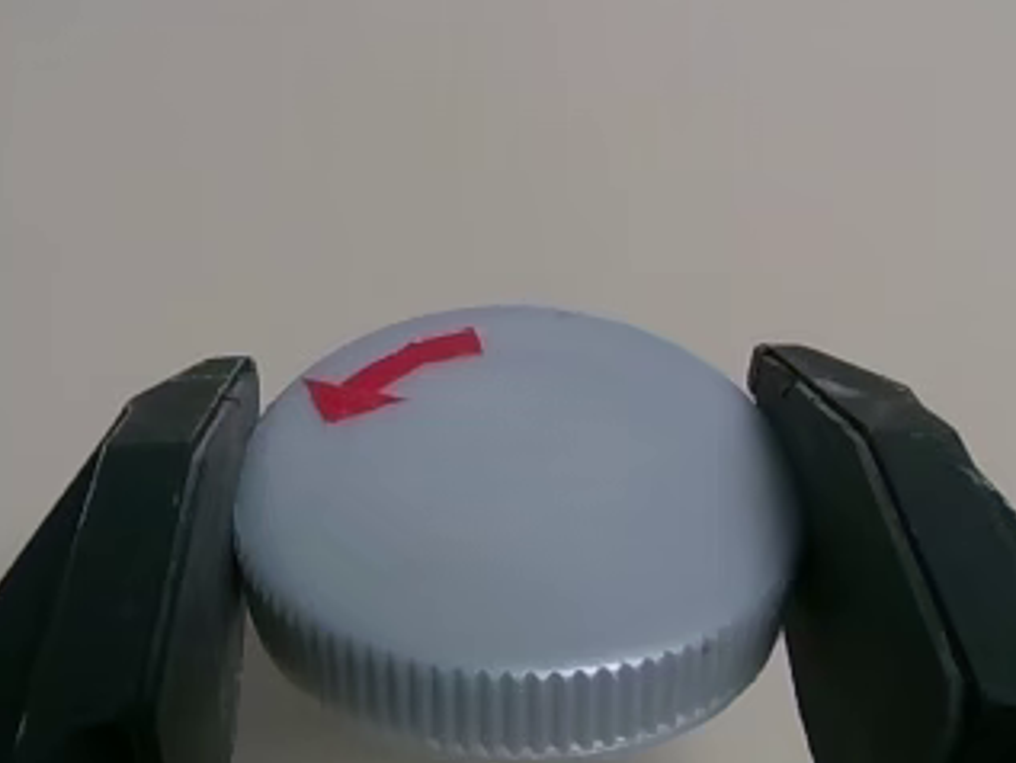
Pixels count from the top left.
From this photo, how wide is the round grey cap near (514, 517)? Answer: ~4.8 centimeters.
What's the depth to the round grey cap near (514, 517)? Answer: ~10.8 centimeters.
